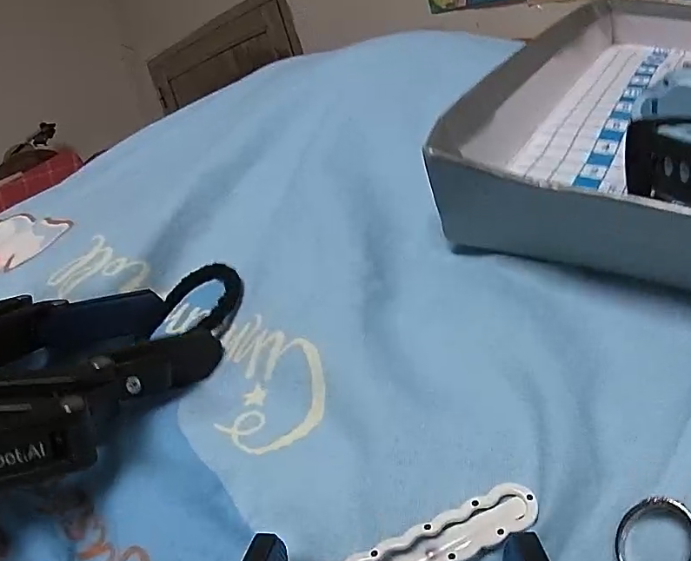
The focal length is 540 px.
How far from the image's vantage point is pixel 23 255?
0.895 feet

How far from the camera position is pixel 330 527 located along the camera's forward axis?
11.7cm

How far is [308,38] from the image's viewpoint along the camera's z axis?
1.456 meters

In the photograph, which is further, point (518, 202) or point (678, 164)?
point (518, 202)

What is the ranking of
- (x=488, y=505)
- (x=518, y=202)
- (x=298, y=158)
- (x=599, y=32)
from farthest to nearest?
(x=599, y=32), (x=298, y=158), (x=518, y=202), (x=488, y=505)

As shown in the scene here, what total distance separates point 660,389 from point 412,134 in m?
0.162

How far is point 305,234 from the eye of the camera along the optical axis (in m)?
0.210

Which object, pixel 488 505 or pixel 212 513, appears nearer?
pixel 488 505

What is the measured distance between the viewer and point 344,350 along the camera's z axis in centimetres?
16.2

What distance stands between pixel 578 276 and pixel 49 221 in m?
0.327

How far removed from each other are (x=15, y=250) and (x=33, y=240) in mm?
16

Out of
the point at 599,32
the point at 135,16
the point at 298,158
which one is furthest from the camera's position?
the point at 135,16

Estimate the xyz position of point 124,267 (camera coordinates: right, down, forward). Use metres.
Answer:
(-0.097, -0.010, 0.223)

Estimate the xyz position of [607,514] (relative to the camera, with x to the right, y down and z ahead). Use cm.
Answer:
(5.8, 4.9, 9.9)

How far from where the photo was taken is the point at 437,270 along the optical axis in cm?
17.9

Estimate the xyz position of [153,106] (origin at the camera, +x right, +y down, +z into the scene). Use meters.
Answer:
(-0.853, -0.818, 2.221)

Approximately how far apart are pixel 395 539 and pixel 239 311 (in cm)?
10.8

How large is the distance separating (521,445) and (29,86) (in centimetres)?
246.1

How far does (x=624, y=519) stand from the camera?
96 millimetres

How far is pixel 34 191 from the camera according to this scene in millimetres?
1785

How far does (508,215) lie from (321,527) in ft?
0.350

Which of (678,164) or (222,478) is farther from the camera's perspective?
(222,478)

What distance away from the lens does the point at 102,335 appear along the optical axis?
0.640 feet
